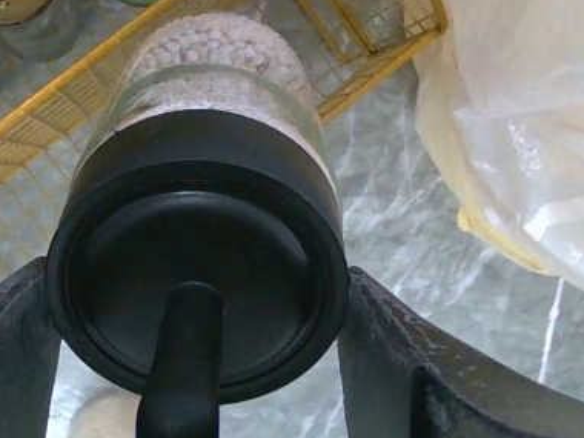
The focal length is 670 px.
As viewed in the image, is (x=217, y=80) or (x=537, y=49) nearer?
(x=217, y=80)

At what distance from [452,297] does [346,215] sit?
0.09m

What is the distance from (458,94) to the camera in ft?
0.83

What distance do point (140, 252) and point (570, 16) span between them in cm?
13.6

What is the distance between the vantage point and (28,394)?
0.12 metres

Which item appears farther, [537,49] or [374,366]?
[537,49]

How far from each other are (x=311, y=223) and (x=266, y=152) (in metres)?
0.02

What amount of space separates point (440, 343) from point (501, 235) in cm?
24.6

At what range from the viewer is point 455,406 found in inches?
2.99

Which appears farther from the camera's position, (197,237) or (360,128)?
(360,128)

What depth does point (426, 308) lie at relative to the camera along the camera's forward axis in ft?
1.38

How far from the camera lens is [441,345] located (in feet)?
0.33

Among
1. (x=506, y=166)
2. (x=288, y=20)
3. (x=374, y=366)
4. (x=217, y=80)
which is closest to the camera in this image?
(x=374, y=366)

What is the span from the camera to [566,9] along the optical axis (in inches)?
7.33

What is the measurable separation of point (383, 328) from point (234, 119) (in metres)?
0.05

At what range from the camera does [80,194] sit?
0.12 m

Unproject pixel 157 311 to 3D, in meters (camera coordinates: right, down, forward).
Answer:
(-0.027, 0.018, 0.131)

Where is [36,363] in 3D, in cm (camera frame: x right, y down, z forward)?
(-4.7, 2.7, 11.9)

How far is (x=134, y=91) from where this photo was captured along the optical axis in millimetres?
157

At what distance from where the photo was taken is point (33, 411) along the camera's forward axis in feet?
0.39

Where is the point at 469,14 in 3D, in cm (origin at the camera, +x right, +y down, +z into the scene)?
(6.0, -7.0, 22.9)

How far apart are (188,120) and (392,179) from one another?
28.5 cm

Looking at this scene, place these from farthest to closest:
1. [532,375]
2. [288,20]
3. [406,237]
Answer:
[532,375] > [406,237] > [288,20]
